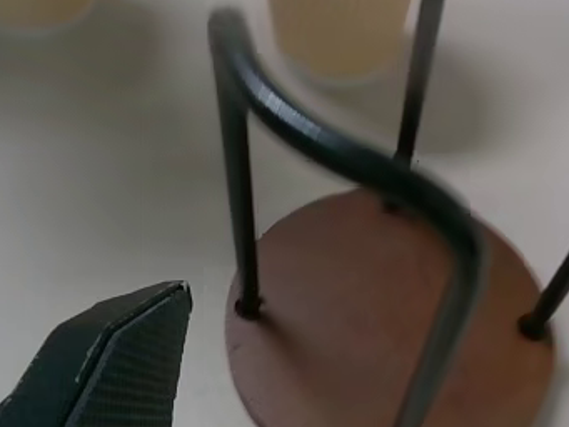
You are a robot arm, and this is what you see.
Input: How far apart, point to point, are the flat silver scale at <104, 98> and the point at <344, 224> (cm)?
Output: Flat silver scale not found.
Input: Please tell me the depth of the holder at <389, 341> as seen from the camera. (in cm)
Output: 20.6 cm.
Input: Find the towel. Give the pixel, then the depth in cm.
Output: No towel in this image.
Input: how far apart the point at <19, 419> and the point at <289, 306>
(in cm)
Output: 15.0 cm.
